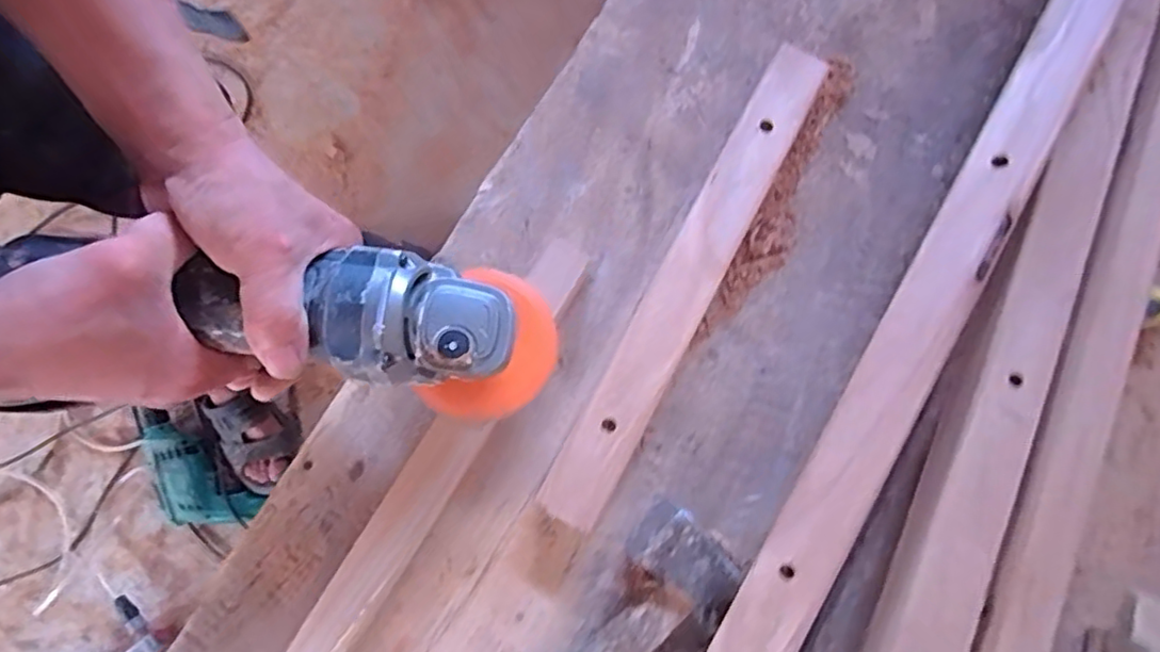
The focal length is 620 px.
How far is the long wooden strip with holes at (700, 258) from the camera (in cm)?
43.2
